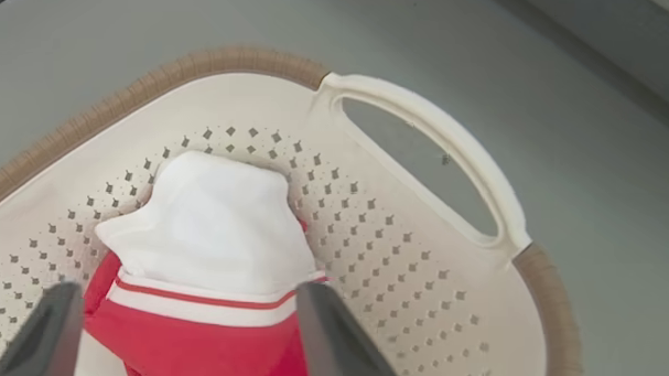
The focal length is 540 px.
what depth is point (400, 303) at Around 313 millimeters
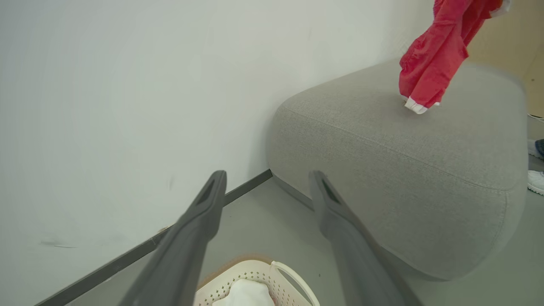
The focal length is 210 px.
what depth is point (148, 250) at Around 564 millimeters
